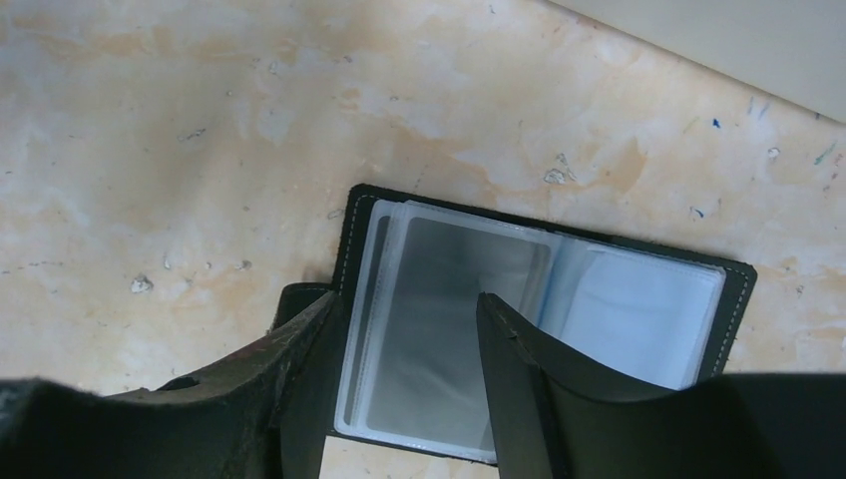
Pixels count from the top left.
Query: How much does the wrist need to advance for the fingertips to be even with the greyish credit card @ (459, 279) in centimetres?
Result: About 1.4 centimetres along the axis.
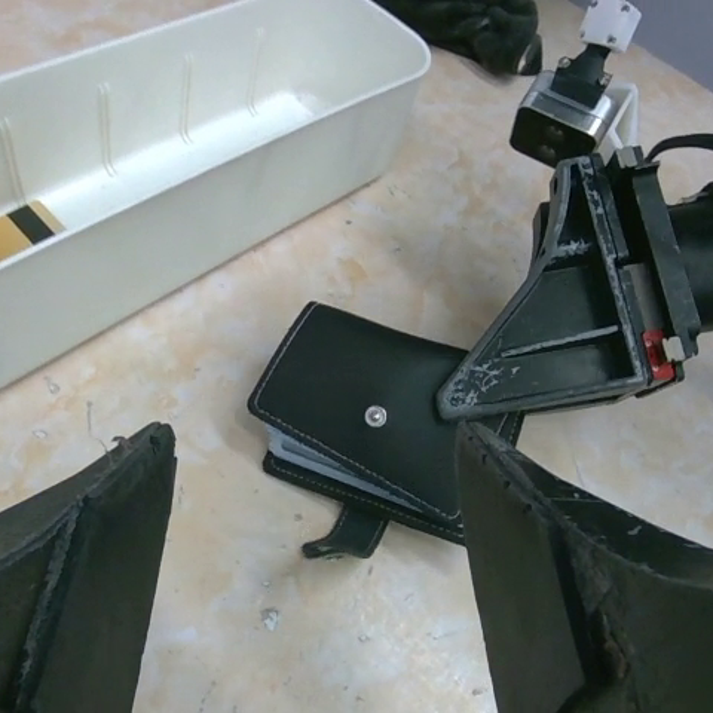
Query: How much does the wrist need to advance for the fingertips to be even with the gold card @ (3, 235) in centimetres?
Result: About 18.2 centimetres along the axis.
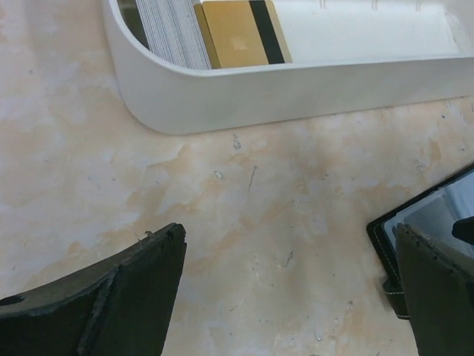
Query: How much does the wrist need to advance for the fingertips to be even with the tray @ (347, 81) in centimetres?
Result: About 10.0 centimetres along the axis.
